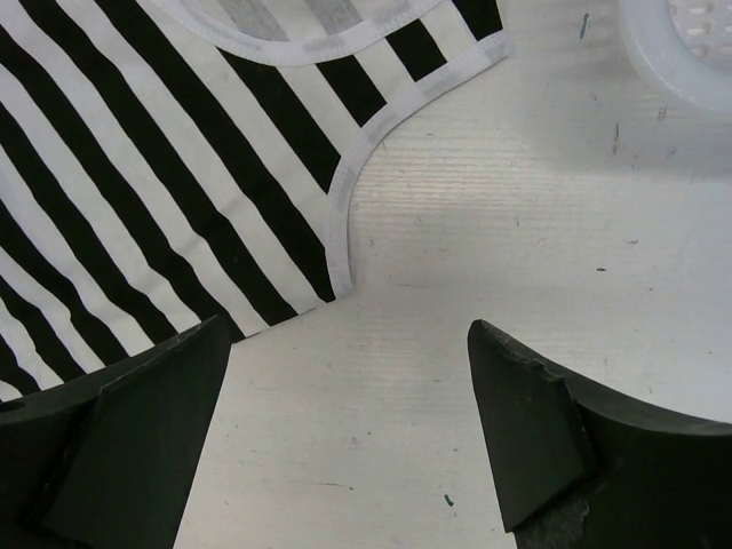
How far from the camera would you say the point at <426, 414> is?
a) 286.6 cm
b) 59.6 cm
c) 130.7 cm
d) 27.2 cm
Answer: d) 27.2 cm
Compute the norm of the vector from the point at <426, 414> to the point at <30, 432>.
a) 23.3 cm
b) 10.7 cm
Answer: a) 23.3 cm
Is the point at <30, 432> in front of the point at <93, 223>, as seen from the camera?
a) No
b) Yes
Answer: b) Yes
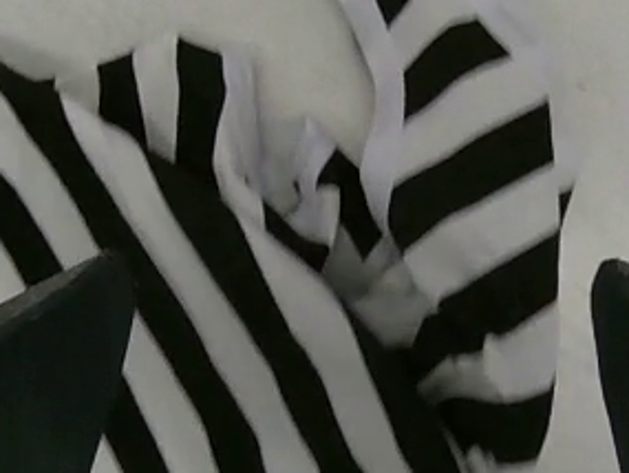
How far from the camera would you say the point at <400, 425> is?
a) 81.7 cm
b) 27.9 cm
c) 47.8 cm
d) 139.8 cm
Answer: b) 27.9 cm
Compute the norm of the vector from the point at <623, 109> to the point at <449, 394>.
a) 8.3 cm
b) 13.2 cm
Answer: b) 13.2 cm
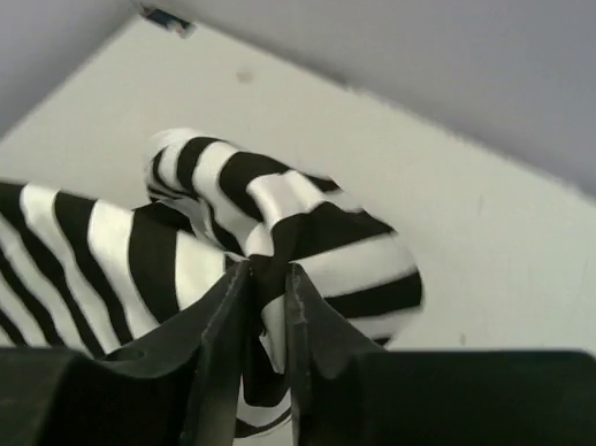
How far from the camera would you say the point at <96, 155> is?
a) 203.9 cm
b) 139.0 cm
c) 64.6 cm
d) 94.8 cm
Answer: c) 64.6 cm
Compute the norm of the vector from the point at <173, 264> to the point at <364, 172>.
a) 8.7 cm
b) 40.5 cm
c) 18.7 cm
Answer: b) 40.5 cm
